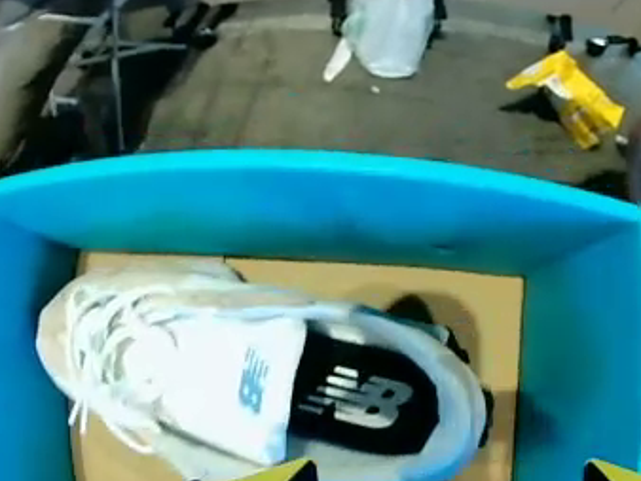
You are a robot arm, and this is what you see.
1. Can you tell how far the spot at pixel <232, 33> is from the camera? Measure in mm.
1381 millimetres.
2. Which has the larger distance to the camera, the spot at pixel <158, 453> or the side emblem at <340, 400>?
The side emblem at <340, 400>.
3. At what distance from the camera does the spot at pixel <215, 72> appear? Measure in mm.
1330 millimetres.
4. Is it the case that the spot at pixel <220, 53> is closer to the camera than the spot at pixel <251, 368>?
Nope.
5. Tell me how far into the scene the spot at pixel <539, 374> sits, measured from the camera. Measure in mm.
206 millimetres.
6. Estimate how far from the lens the spot at pixel <274, 375> is. Measure in mm.
156 millimetres.
